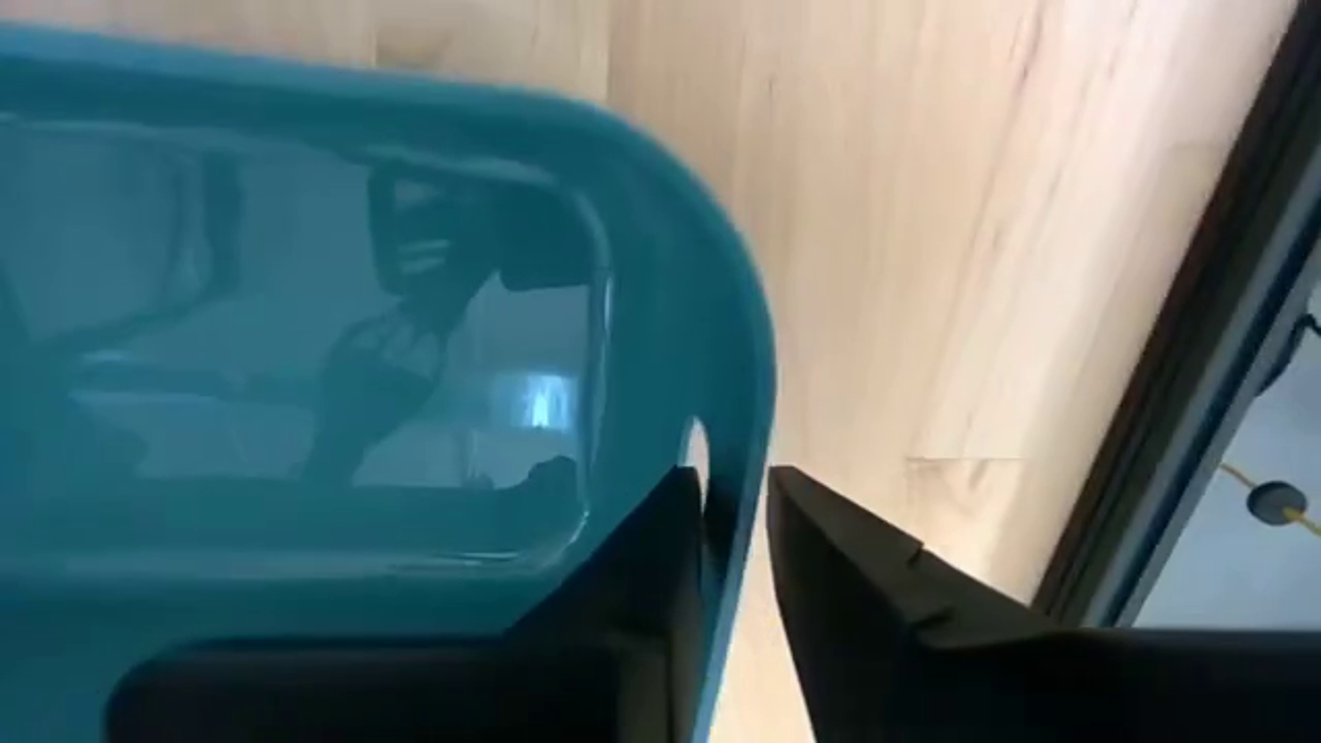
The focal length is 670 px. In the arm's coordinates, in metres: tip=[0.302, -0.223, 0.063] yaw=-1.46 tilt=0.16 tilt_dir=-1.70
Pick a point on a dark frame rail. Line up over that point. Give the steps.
Dark frame rail: at (1175, 393)
Going straight down, the gripper lands at: (678, 378)
Offset right in the image: about 0.142 m
Offset up in the image: about -0.016 m
Image right, in the arm's axes = (cos(yaw), sin(yaw)) = (cos(-1.46), sin(-1.46)) = (0.111, -0.994)
Image up, in the arm's axes = (-sin(yaw), cos(yaw)) = (0.994, 0.111)
Move = offset right * image right + offset up * image up = 0.142 * (0.111, -0.994) + (-0.016) * (0.994, 0.111) = (0.000, -0.143) m
Goal = tip + move = (0.302, -0.223) + (0.000, -0.143) = (0.302, -0.366) m
Distance to move = sqrt(0.000^2 + (-0.143)^2) = 0.143 m
Lined up already (within 0.02 m)? 0.143 >= 0.02, so no
